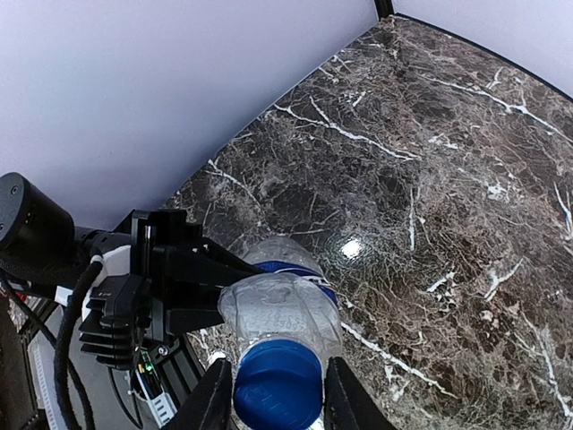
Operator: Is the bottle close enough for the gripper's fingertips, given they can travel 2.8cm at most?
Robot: Nope
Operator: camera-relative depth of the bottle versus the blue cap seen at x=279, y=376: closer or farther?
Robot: farther
